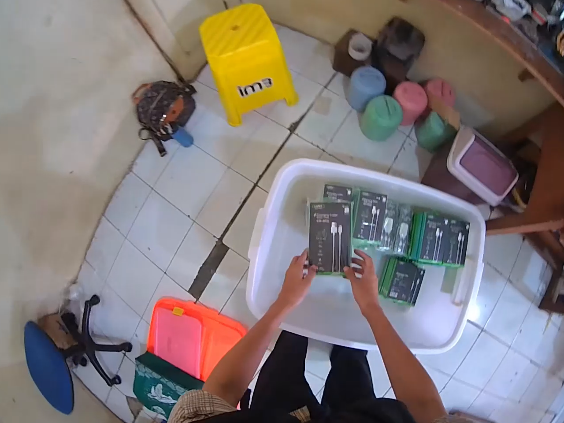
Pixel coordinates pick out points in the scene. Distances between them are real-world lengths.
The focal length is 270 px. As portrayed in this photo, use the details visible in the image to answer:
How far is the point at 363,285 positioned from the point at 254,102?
0.927 metres

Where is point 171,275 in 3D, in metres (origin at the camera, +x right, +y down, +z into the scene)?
(-0.523, 0.297, 1.176)

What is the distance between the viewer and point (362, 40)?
97.0 centimetres

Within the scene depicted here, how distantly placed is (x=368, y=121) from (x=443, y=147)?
363mm

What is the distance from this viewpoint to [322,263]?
0.561 m

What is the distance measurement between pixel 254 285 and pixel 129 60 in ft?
3.399

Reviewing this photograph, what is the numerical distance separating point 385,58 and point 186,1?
0.910 metres

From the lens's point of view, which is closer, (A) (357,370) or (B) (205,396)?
(B) (205,396)

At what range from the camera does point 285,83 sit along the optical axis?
1085 millimetres

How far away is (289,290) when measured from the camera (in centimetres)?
51.2

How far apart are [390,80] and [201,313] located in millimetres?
1304

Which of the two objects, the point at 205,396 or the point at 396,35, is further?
the point at 396,35

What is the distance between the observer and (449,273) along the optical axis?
32.69 inches

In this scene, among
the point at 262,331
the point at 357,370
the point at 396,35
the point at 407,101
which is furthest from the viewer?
the point at 407,101

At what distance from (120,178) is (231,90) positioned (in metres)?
0.741

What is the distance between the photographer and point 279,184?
2.556 ft

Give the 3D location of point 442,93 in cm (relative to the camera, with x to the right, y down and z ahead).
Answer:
(70.7, -53.5, 97.0)

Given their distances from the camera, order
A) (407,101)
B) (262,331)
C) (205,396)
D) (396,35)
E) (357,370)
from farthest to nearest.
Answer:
1. (407,101)
2. (396,35)
3. (357,370)
4. (262,331)
5. (205,396)

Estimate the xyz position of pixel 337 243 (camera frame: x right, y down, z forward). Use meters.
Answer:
(0.116, 0.067, 0.559)

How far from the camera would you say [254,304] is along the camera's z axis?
76.0cm

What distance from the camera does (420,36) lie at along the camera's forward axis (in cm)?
84.9

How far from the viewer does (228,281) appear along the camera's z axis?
45.37 inches
